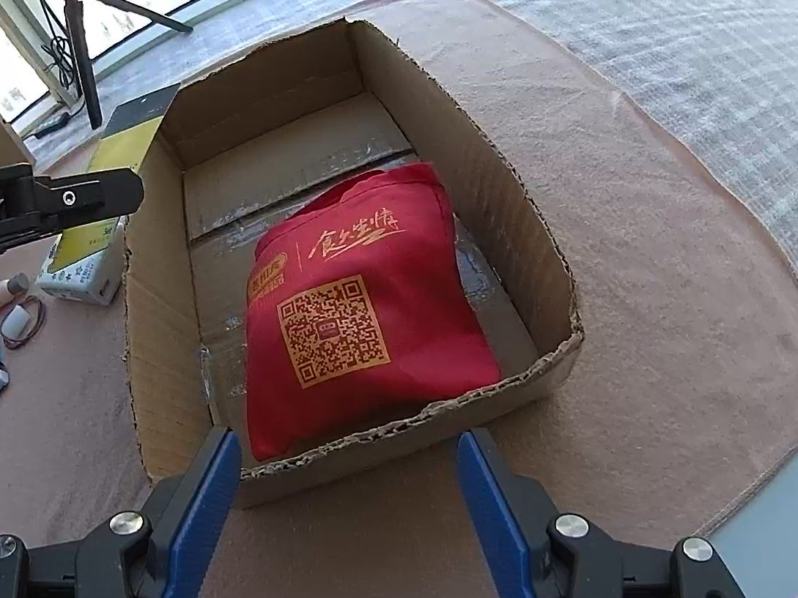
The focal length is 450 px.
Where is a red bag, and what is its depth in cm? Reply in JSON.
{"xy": [363, 328], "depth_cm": 16.5}
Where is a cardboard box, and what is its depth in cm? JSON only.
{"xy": [253, 140], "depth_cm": 31.3}
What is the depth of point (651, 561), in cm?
6.4
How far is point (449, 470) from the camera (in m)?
0.18
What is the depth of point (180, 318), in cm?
23.0
